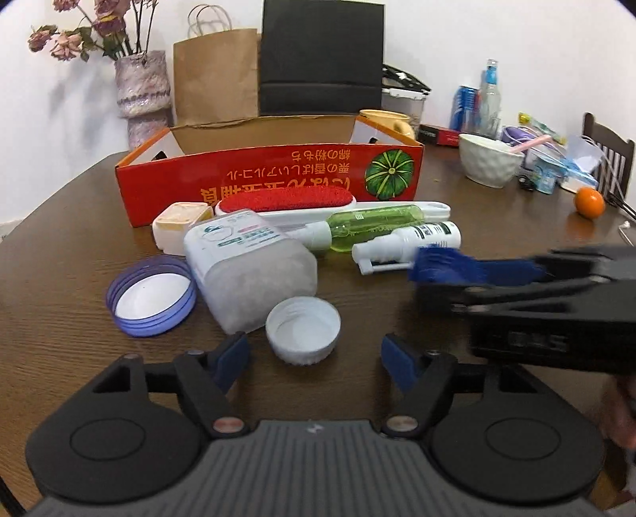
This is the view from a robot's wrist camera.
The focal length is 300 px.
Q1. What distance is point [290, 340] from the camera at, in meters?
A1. Estimated at 0.16 m.

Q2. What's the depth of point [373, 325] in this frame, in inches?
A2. Point [373, 325] sits about 7 in away.

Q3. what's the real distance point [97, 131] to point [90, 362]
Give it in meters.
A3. They're about 0.77 m apart.

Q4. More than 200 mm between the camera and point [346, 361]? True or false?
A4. False.

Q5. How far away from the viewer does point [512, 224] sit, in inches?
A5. I'd estimate 12 in.

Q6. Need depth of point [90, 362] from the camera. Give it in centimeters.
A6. Its depth is about 14 cm.

